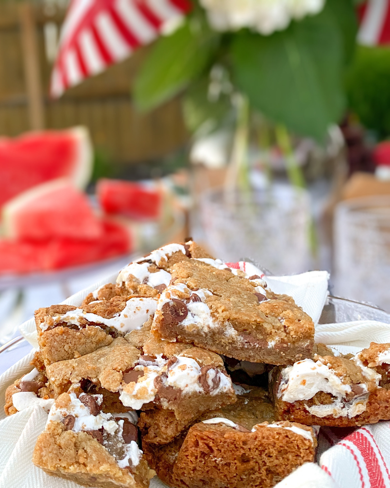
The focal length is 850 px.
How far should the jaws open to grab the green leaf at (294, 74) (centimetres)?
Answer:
9.8 centimetres or so.
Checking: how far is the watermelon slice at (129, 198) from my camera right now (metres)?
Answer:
Maybe 0.944 metres.
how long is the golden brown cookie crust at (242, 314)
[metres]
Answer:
It measures roughly 0.068 metres.
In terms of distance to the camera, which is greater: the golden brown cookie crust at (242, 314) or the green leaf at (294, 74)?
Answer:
That's the green leaf.
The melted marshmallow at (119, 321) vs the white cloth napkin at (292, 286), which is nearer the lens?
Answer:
Closer: the melted marshmallow
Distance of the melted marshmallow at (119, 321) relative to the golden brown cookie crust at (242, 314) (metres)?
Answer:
About 0.057 metres, straight-line.
